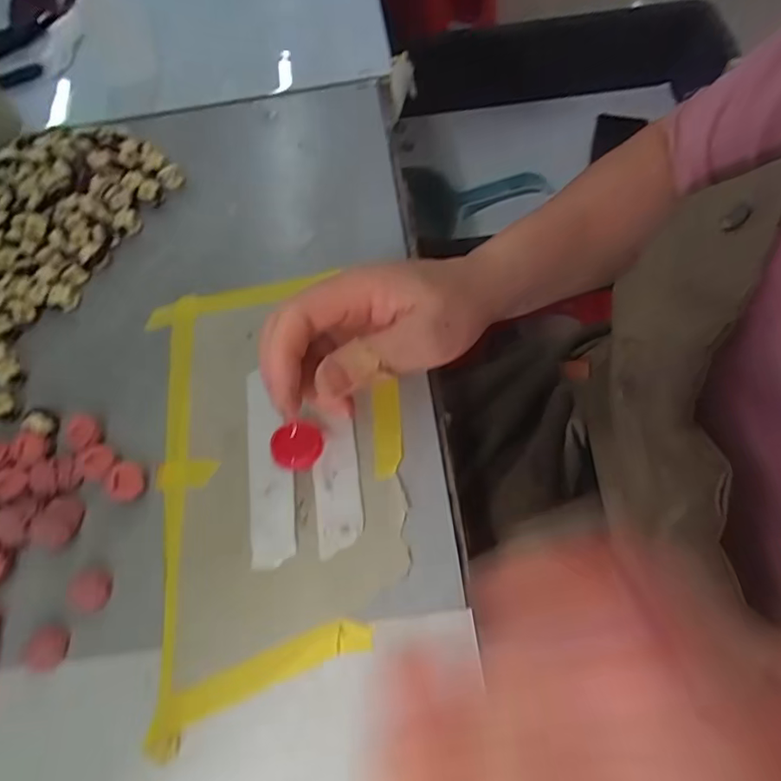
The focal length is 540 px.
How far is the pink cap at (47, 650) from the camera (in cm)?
26.6
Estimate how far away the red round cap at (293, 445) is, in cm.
29.6
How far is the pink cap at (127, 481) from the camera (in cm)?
29.6
